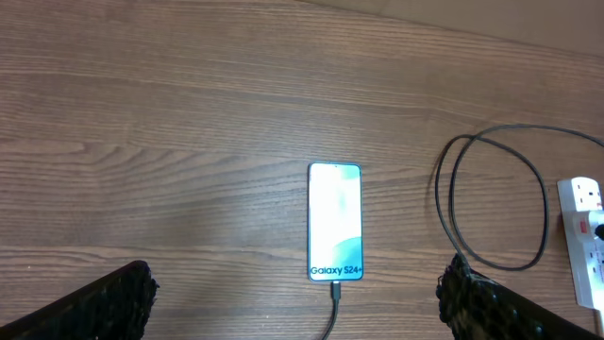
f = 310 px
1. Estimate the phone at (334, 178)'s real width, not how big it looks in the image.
about 74 mm
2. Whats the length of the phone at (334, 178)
about 155 mm
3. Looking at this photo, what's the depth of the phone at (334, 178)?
about 426 mm
